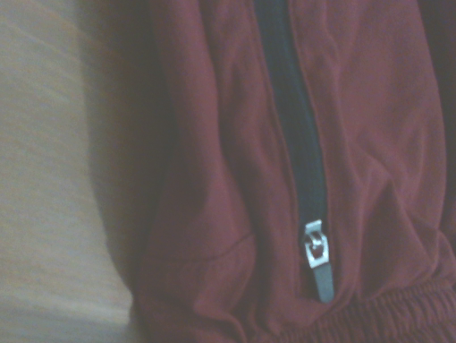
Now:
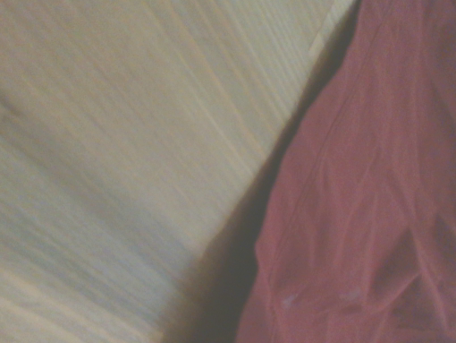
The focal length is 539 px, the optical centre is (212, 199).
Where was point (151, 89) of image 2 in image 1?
[2, 93]
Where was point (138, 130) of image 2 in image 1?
[1, 149]
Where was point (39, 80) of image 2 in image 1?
out of view
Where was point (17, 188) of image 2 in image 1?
out of view
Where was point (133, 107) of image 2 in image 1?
out of view
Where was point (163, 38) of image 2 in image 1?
out of view
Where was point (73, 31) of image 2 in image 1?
out of view
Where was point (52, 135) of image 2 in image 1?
out of view
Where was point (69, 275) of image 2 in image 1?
out of view
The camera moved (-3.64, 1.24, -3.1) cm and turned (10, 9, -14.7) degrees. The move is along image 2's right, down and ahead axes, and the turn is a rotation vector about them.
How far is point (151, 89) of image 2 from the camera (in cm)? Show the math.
In image 1: (2, 93)
Lens distortion: small
With the camera's turn undone = (2, 93) rotated by (-10, -9, 14.7) degrees = (-70, 121)
Shift in x = -70 - 151 = -221 px
Pixels from centre = -70 - 212 = -282 px
Depth = (focal length × move right - pixels from centre × move ahead) / shift = (539 × (-3.64) - (-282) × (-3.1)) / (-221) = (-1961.96 - 874.2) / (-221) = -2836.16 / (-221) = 12.8 cm
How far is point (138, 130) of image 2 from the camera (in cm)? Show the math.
In image 1: (1, 149)
Lens distortion: small
With the camera's turn undone = (1, 149) rotated by (-10, -9, 14.7) degrees = (-91, 175)
Shift in x = -91 - 138 = -229 px
Pixels from centre = -91 - 212 = -303 px
Depth = (focal length × move right - pixels from centre × move ahead) / shift = (539 × (-3.64) - (-303) × (-3.1)) / (-229) = (-1961.96 - 939.3) / (-229) = -2901.26 / (-229) = 12.7 cm
